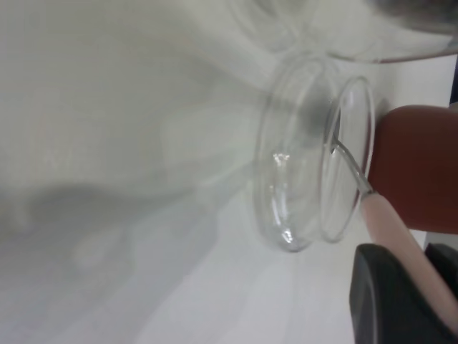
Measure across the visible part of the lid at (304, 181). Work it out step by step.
Physical size ~ 9.8 cm
Edges: (287, 250), (334, 69)
Size in pixels = sqrt((334 - 287)**2 + (250 - 69)**2) = 187 px
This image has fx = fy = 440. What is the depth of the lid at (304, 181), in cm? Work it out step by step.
Distance = focal length * physical size / size in pixels = 440 * 9.8 / 187 = 23.1 cm
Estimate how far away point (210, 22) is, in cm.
13.4
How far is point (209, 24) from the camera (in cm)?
13.3
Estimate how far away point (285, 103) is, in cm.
18.9
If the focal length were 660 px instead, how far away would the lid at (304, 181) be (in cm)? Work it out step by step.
Distance = focal length * physical size / size in pixels = 660 * 9.8 / 187 = 34.6 cm
